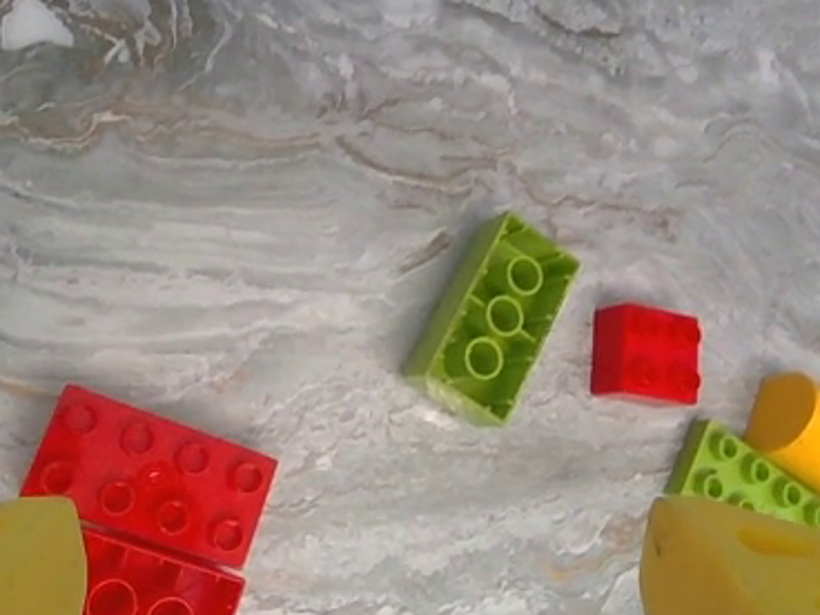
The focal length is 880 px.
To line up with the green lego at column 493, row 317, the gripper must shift right.
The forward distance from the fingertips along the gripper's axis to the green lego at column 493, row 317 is 17.9 centimeters.
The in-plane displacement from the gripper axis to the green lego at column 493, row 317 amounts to 4.4 centimeters right and 8.3 centimeters down.
